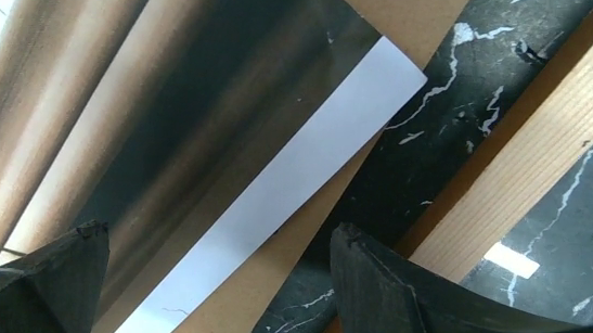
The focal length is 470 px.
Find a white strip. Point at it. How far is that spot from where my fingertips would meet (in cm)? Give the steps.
Where the fingertips would meet: pixel (215, 233), depth ≈ 14.9 cm
White strip: pixel (502, 256), depth ≈ 14.0 cm
Ahead = object depth - fingertip depth = 14.0 - 14.9 = -0.9 cm
Right of the fingertips ≈ 8.6 cm
Down from the fingertips ≈ 0.6 cm
Straight-line distance = √(ahead² + right² + down²) = √((-0.9)² + 8.6² + 0.6²) = 8.7 cm
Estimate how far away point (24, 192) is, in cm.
19.8
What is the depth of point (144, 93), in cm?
16.2
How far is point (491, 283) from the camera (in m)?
0.144
